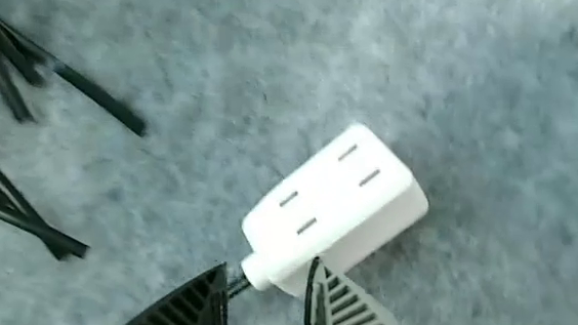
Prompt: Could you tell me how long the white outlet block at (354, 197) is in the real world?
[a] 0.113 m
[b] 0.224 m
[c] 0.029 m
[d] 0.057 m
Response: d

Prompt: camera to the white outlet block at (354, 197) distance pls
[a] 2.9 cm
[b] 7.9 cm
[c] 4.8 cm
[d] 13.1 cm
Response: d

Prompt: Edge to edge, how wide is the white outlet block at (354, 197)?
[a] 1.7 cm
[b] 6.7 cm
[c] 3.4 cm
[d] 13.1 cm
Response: c

